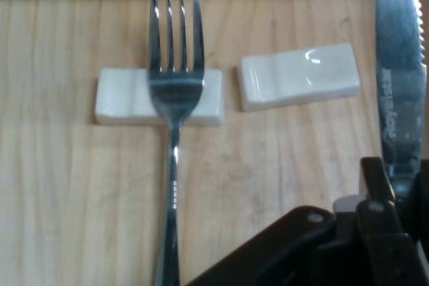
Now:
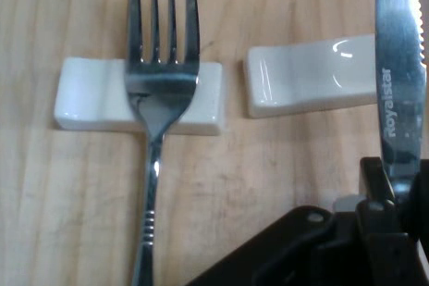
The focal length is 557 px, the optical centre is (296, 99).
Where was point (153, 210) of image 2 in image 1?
[175, 183]
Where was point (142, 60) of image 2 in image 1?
[161, 69]
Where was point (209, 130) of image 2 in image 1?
[213, 121]
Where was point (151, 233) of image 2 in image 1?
[174, 201]
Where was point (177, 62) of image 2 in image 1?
[188, 69]
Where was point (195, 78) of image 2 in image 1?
[201, 81]
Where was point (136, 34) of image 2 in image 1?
[155, 50]
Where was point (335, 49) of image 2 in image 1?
[307, 57]
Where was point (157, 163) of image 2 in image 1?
[176, 147]
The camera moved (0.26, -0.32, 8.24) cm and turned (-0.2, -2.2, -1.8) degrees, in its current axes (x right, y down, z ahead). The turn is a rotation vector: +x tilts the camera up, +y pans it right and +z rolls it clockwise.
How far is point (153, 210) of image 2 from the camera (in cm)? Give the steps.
Match in image 1: (175, 183)
Lens distortion: small
With the camera's turn undone = (175, 183) rotated by (0.2, 2.2, 1.8) degrees = (195, 177)
Parallax in x = 195 - 153 = 42 px
Pixels from centre = 195 - 296 = -101 px
Depth = (focal length * move right - pixels from centre * move ahead) / parallax = (557 * 0.26 - (-101) * 8.24) / 42 = (144.82 - (-832.24)) / 42 = 977.06 / 42 = 23.3 cm
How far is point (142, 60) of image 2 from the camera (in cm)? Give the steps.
Match in image 1: (161, 69)
Lens distortion: small
With the camera's turn undone = (161, 69) rotated by (0.2, 2.2, 1.8) degrees = (184, 63)
Parallax in x = 184 - 142 = 42 px
Pixels from centre = 184 - 296 = -112 px
Depth = (focal length * move right - pixels from centre * move ahead) / parallax = (557 * 0.26 - (-112) * 8.24) / 42 = (144.82 - (-922.88)) / 42 = 1067.7 / 42 = 25.4 cm
